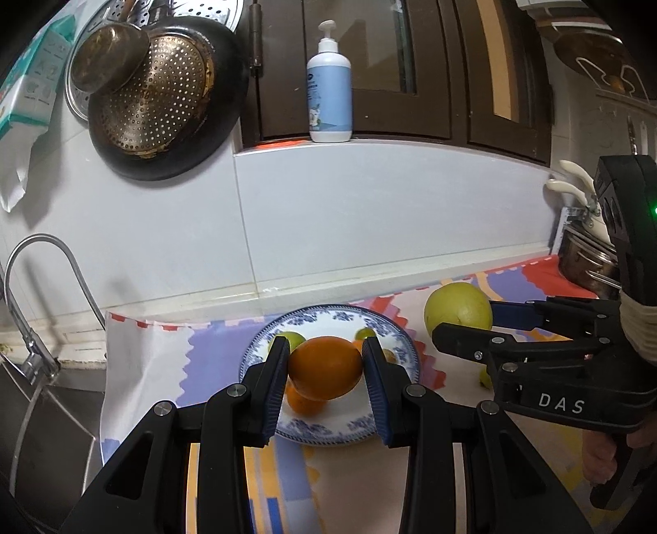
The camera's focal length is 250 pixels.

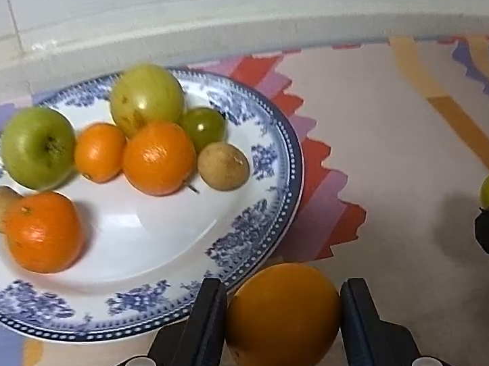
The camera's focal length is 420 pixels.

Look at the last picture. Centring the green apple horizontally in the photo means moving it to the right.
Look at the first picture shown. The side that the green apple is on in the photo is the right.
